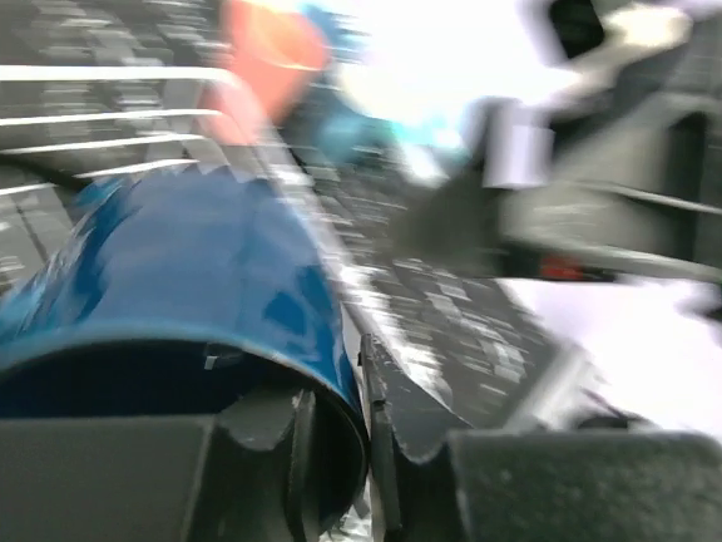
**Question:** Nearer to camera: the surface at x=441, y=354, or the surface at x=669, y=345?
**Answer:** The surface at x=441, y=354.

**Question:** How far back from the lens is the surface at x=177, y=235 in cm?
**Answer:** 11 centimetres.

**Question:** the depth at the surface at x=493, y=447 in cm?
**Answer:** 4 centimetres.

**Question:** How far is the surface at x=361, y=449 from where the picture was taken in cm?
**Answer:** 11 centimetres.

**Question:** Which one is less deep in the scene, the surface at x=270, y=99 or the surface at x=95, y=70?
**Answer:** The surface at x=95, y=70.

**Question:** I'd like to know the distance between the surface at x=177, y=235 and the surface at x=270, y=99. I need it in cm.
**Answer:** 43 centimetres.

